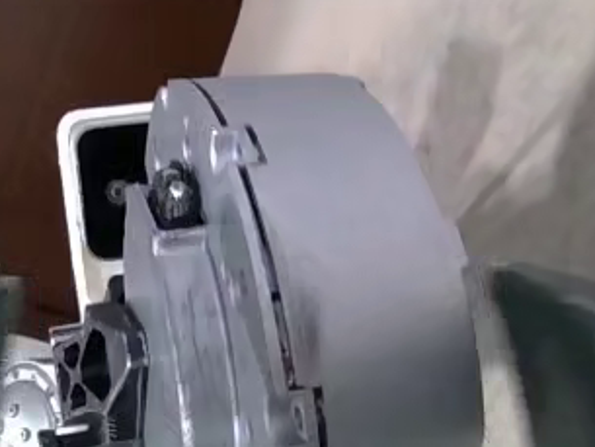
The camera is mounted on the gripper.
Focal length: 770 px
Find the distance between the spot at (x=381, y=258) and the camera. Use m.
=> 0.098
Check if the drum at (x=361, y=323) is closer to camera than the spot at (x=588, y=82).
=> Yes.
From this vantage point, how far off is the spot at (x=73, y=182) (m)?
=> 0.241
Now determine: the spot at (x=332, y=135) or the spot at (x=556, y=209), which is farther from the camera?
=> spot at (x=556, y=209)
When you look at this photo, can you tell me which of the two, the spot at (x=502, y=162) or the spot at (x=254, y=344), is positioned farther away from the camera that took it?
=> spot at (x=502, y=162)
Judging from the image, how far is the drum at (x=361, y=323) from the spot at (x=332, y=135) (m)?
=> 0.028
